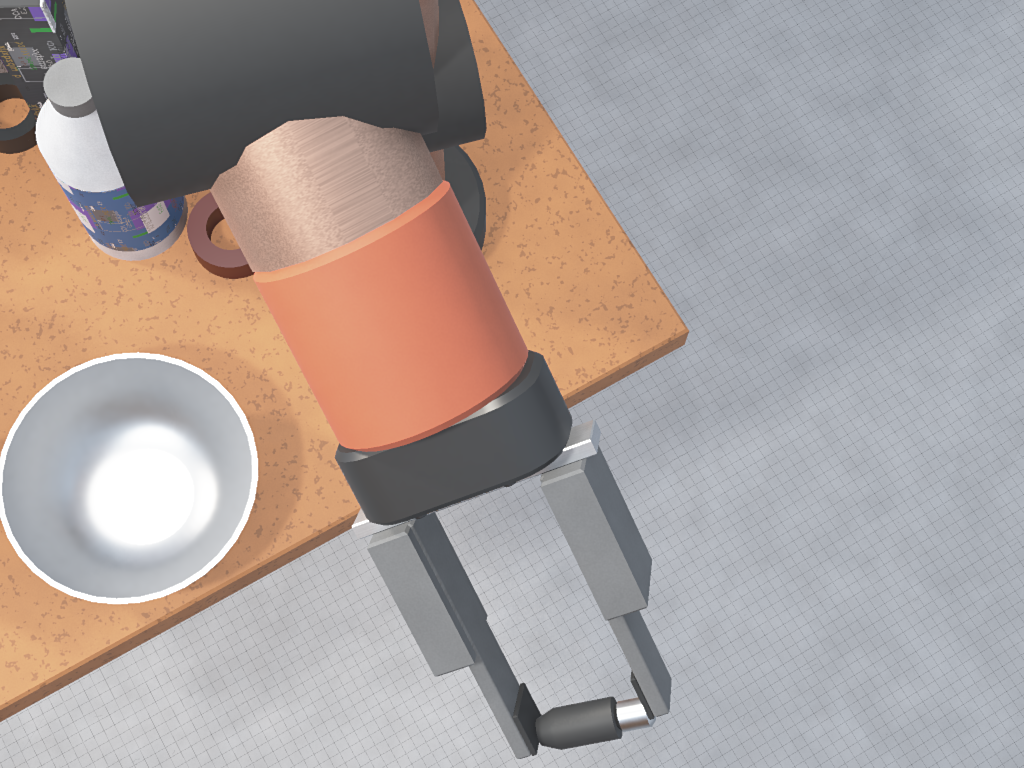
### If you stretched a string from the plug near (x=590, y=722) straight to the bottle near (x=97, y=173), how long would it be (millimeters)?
480mm

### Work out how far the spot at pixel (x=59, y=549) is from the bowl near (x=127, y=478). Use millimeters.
60mm

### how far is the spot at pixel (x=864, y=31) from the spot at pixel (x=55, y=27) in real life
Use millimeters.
1469mm

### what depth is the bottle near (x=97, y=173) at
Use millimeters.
909mm

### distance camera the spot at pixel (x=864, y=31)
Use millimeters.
2149mm

